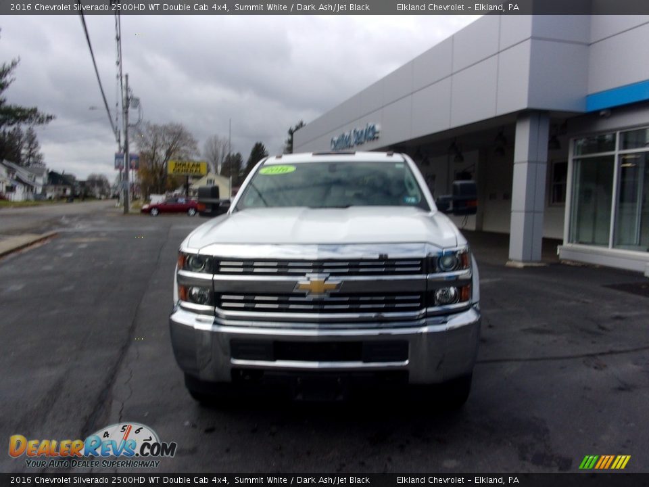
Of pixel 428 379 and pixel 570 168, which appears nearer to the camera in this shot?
pixel 428 379

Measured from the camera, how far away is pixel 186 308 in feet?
11.2

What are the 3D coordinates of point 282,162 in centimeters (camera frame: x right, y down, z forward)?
(-43, -83, 542)

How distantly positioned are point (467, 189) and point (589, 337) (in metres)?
2.43

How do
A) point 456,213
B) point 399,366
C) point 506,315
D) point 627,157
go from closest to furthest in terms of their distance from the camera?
point 399,366, point 456,213, point 506,315, point 627,157

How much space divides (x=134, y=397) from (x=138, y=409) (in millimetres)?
272

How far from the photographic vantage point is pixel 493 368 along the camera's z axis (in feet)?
15.9

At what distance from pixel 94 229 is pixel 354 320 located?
2010cm

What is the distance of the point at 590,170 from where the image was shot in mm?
11859

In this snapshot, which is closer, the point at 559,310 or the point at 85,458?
the point at 85,458

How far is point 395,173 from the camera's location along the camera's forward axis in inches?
198

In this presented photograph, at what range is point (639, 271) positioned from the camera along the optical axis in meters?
10.1

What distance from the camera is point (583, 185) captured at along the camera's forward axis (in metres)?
12.1

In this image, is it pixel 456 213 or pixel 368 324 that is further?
pixel 456 213

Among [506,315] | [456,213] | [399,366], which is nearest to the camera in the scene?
[399,366]

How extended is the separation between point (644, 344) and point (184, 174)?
73988mm

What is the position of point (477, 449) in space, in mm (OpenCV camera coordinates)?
(969, 1303, 3326)

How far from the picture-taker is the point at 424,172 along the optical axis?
23.4 metres

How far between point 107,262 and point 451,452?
996cm

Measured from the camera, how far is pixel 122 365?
5.00 meters

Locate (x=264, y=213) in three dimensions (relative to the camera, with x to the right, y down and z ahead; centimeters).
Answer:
(-49, -25, 430)

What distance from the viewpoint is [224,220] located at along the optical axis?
415 cm

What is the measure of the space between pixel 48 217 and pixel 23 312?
2552cm
